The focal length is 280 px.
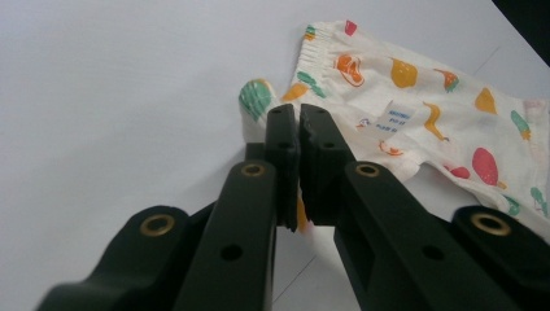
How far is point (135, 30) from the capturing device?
16.8 centimetres

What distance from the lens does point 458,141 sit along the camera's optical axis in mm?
243

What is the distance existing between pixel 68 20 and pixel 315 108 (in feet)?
0.486

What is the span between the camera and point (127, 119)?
0.150m

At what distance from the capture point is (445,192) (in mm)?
222

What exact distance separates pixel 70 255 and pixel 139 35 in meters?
0.125

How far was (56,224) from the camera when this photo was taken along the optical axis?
12.4 cm

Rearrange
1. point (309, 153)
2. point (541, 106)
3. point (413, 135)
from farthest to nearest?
1. point (541, 106)
2. point (413, 135)
3. point (309, 153)

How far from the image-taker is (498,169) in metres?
0.252

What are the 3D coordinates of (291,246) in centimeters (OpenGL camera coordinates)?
(1.0, -5.3, -16.1)

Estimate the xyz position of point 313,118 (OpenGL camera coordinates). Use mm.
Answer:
(15, 14, -106)

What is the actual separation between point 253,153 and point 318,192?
2.7cm

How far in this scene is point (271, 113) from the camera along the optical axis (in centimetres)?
11.7

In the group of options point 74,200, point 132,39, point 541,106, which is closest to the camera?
point 74,200

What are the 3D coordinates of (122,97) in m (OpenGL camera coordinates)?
(-0.083, 0.031, -0.153)

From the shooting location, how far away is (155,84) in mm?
162

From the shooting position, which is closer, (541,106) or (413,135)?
(413,135)

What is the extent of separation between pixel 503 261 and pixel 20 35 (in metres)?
0.213

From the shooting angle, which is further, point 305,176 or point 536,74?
point 536,74

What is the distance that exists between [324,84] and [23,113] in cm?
17.1

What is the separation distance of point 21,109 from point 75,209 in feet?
0.183

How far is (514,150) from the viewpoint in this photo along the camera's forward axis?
270 millimetres

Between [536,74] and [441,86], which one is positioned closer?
[441,86]
